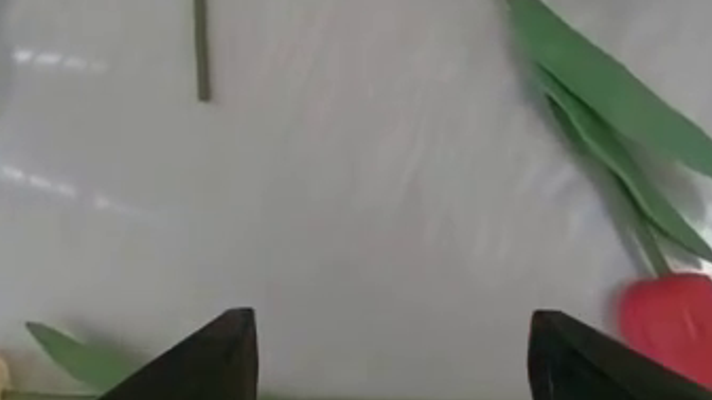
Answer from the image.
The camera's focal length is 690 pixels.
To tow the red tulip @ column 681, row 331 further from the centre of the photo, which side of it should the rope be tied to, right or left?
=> Right
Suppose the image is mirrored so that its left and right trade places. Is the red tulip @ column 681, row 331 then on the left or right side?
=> Left
